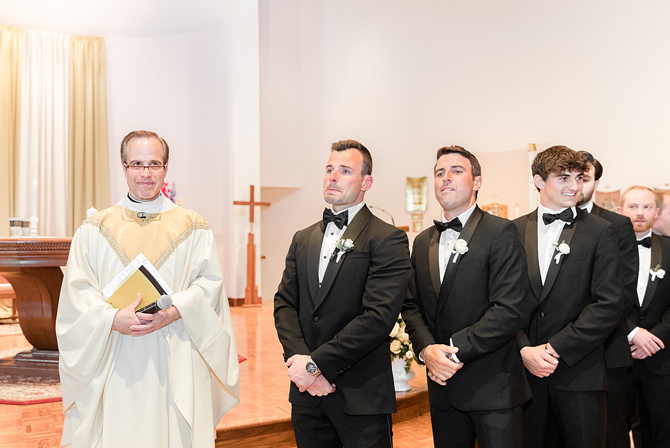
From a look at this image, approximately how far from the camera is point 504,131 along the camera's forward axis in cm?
1027

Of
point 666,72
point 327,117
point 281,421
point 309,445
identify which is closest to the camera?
point 309,445

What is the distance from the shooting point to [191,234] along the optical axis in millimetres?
2716

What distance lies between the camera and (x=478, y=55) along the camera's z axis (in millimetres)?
10601

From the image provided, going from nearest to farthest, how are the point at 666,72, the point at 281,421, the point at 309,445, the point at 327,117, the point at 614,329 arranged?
the point at 309,445 → the point at 614,329 → the point at 281,421 → the point at 666,72 → the point at 327,117

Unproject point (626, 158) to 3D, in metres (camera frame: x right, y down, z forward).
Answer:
(4.32, -0.98, 8.48)

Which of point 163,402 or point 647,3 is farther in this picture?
point 647,3

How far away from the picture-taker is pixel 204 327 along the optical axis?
2593 mm

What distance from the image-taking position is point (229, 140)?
34.4ft

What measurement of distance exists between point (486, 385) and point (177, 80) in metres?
9.41

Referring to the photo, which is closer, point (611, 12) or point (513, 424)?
point (513, 424)

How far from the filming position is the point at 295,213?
38.9 feet

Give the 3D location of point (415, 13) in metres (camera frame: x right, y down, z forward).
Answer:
(1.58, -4.11, 11.20)

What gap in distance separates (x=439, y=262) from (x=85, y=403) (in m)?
1.73

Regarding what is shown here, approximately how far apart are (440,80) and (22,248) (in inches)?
335

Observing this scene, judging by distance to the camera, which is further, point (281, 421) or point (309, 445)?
point (281, 421)

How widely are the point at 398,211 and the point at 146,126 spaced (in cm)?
508

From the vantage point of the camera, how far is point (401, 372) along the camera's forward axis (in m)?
4.45

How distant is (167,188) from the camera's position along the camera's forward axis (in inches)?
347

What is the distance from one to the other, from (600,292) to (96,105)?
31.0 feet

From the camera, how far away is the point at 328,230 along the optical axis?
2668 millimetres

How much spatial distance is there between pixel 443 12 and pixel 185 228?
960cm

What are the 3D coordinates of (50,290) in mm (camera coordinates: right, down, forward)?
(-2465, 574, 4913)
